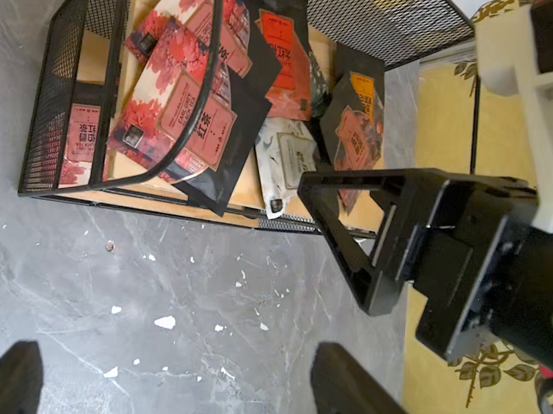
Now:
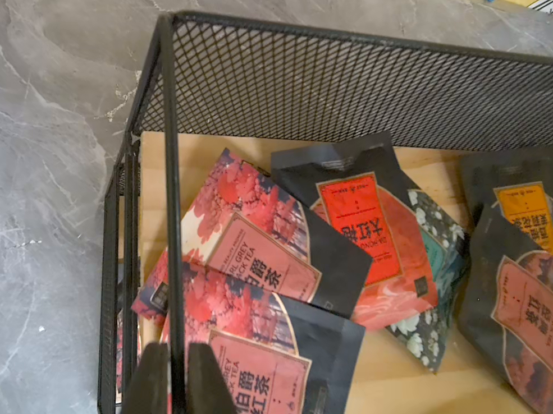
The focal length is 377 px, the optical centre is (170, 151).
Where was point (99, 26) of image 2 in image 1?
out of view
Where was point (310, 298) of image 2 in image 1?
[243, 76]
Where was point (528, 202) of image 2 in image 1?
[364, 86]
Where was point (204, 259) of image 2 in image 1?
[183, 22]
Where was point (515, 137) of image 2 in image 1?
[371, 39]
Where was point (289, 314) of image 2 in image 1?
[230, 81]
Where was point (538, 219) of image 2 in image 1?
[367, 99]
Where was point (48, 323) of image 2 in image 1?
out of view
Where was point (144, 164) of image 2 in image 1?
out of view
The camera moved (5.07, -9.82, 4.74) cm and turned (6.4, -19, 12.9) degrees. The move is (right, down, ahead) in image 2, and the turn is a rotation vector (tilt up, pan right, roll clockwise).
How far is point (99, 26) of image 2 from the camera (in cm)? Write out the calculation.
In image 1: out of view, so can't triangulate
Estimated depth ≈ 38.8 cm
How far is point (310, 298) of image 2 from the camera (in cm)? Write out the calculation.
In image 1: (243, 76)
Lens distortion: small, but non-square pixels can throw off triangulation
Estimated depth ≈ 16.8 cm
